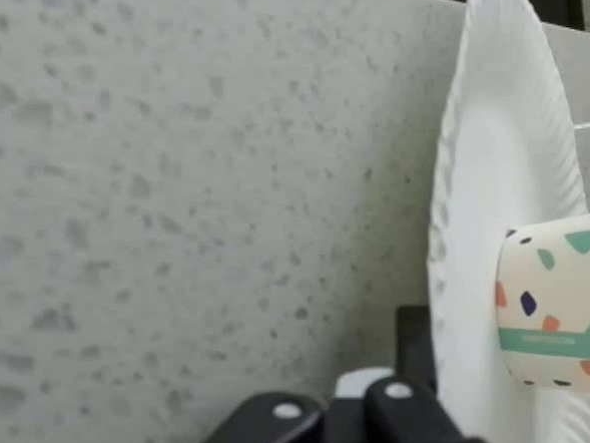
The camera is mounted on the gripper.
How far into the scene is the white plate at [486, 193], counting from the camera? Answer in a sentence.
Relative to the camera, the white plate at [486, 193] sits at a depth of 23.5 cm.

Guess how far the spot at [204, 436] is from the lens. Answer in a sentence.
The estimated depth of the spot at [204, 436] from the camera is 12.0 cm.

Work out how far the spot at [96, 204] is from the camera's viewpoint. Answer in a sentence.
From where the picture was taken, the spot at [96, 204] is about 10.7 cm away.

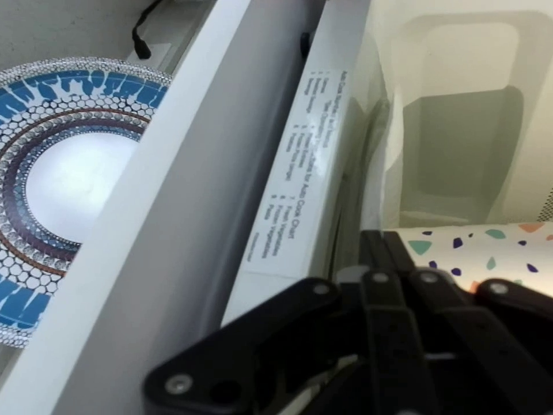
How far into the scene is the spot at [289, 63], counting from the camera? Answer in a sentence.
Relative to the camera, the spot at [289, 63] sits at a depth of 26.6 cm.

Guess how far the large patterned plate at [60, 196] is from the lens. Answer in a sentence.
The estimated depth of the large patterned plate at [60, 196] from the camera is 56.9 cm.

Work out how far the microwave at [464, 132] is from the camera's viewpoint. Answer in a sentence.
From where the picture was taken, the microwave at [464, 132] is about 36.2 cm away.

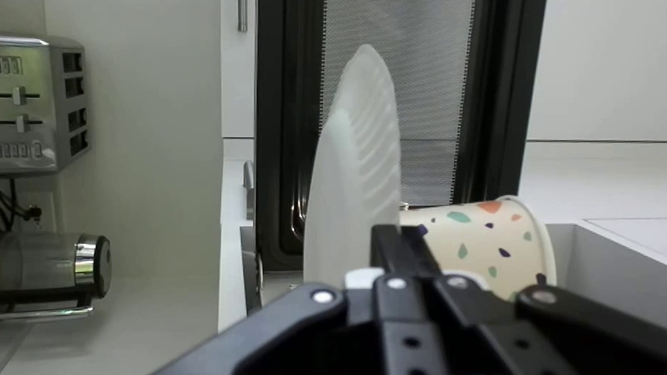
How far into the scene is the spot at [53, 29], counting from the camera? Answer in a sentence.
Relative to the camera, the spot at [53, 29] sits at a depth of 112.3 cm.

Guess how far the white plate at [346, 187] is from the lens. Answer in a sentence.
The estimated depth of the white plate at [346, 187] from the camera is 18.9 cm.

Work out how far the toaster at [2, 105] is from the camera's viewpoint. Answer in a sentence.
From where the picture was taken, the toaster at [2, 105] is about 86.9 cm away.

